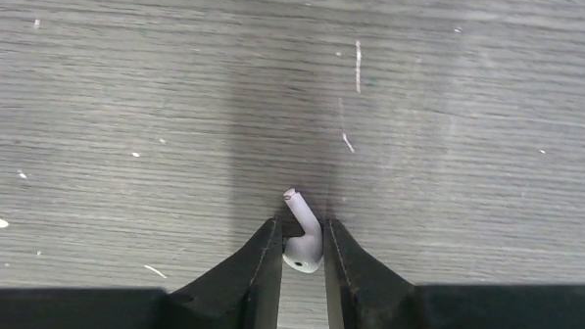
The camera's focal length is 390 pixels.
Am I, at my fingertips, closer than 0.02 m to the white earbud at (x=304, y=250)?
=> yep
